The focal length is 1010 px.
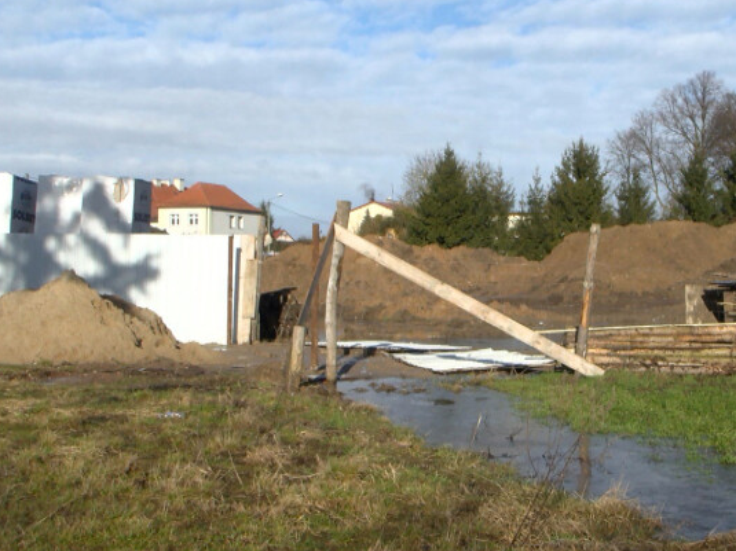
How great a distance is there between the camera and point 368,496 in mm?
7042

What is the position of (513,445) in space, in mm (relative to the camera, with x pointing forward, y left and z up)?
(9627, -1395, -1638)

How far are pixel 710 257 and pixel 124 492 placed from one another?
111ft

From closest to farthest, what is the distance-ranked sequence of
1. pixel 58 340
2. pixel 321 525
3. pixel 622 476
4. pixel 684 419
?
pixel 321 525
pixel 622 476
pixel 684 419
pixel 58 340

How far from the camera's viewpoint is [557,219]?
44121 mm

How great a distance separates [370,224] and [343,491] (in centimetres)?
5242

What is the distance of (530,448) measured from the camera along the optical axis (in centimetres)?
941

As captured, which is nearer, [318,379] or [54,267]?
[318,379]

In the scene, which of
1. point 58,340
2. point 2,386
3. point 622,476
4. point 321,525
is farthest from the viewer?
point 58,340

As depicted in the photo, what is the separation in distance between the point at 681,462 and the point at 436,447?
2.23m

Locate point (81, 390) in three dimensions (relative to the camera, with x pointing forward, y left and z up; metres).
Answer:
(12.88, 3.44, -1.41)

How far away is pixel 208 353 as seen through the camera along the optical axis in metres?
17.8

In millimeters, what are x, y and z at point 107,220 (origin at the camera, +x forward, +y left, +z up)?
(22698, 5536, 1186)

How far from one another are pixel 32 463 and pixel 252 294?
1214 centimetres

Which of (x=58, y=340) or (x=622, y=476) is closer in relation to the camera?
(x=622, y=476)

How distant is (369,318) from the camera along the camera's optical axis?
1190 inches

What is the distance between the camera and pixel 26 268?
21187mm

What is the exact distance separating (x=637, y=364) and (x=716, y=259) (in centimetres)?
2436

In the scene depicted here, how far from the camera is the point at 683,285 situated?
32556 mm

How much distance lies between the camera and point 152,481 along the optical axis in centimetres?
745

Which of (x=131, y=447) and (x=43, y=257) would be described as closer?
(x=131, y=447)

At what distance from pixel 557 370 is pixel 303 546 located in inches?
408

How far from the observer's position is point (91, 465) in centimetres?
799
